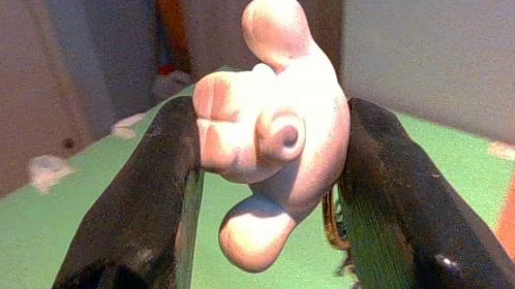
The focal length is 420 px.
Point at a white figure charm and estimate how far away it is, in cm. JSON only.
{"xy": [270, 126], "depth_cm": 8.1}
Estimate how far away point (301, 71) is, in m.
0.091
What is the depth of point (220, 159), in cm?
8.5
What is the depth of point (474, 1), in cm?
45.7
